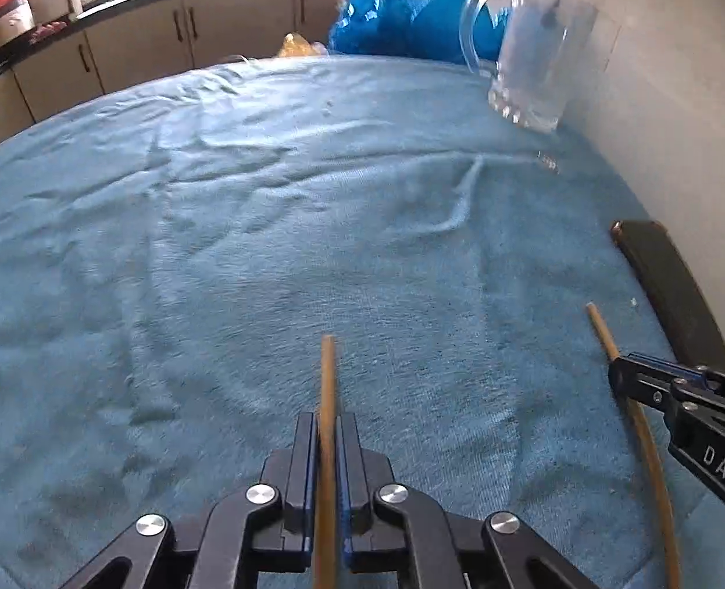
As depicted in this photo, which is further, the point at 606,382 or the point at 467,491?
the point at 606,382

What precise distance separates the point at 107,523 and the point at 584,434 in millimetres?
210

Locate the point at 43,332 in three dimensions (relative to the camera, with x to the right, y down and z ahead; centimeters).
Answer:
(-16.3, 1.5, 12.9)

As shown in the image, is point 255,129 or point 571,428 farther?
point 255,129

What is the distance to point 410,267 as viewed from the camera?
6.84 inches

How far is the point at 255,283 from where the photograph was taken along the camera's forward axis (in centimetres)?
15.9

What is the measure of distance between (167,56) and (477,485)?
141.3 cm

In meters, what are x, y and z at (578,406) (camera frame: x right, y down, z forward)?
(0.105, 0.050, 0.142)

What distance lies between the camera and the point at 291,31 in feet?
3.198

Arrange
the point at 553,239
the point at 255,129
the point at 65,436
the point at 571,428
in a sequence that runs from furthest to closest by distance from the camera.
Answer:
the point at 255,129
the point at 553,239
the point at 571,428
the point at 65,436

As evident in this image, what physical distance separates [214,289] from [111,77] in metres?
1.369

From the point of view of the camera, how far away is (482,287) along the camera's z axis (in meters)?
0.173

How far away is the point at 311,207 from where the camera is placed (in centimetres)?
19.0

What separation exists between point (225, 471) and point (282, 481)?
0.174 feet

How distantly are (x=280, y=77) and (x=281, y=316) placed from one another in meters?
0.269

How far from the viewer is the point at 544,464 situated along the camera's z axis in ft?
0.412

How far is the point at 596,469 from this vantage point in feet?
0.411

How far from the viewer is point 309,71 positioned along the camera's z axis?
308mm

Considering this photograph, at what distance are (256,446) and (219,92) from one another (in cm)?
30.3

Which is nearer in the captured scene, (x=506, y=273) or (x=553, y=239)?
(x=506, y=273)

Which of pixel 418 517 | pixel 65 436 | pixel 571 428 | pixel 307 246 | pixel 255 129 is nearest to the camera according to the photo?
pixel 418 517

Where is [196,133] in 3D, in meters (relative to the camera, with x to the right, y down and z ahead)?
(-0.121, -0.125, 0.229)

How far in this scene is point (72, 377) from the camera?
120 millimetres
